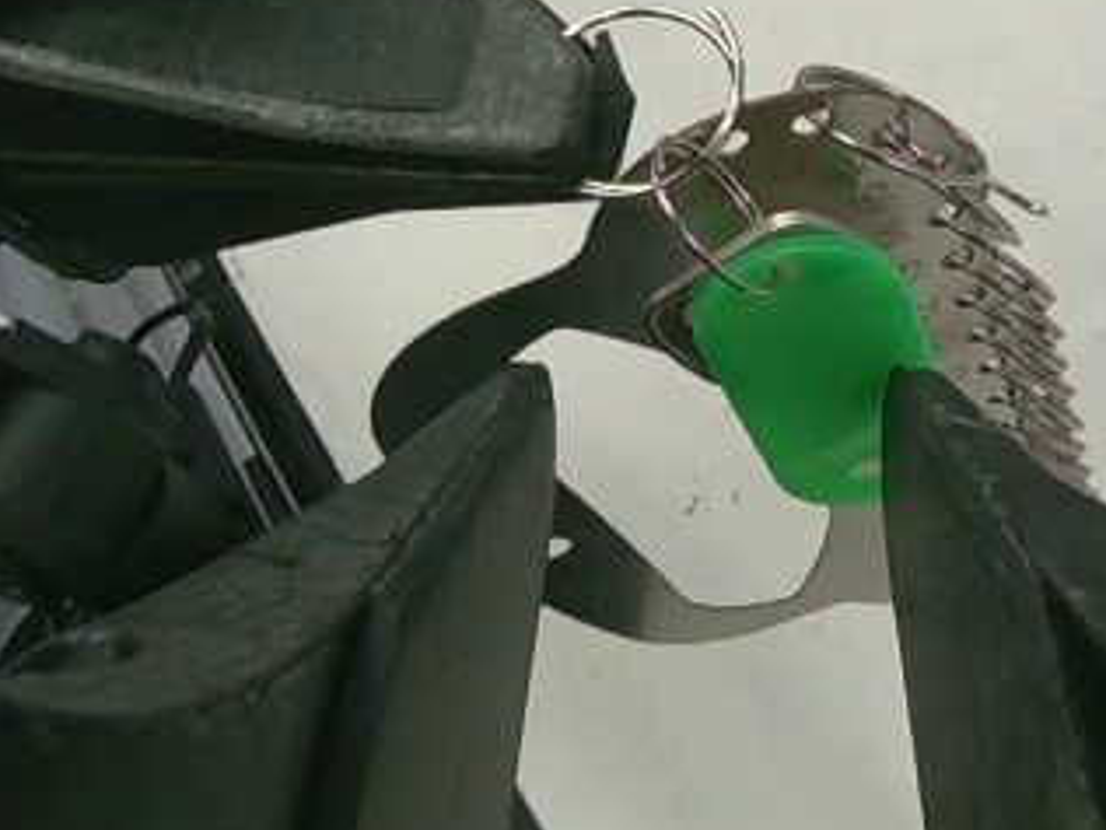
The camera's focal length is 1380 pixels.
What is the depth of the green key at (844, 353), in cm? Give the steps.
Actual size ≈ 2.1 cm
Endpoints: (741, 416), (915, 312)
Size in pixels = √((915 − 741)² + (416 − 312)²) = 203 px
Depth = focal length × actual size / size in pixels = 1380 × 2.1 / 203 = 14.3 cm
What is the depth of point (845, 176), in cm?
13.6
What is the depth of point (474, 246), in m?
0.636
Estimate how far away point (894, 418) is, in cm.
13.6
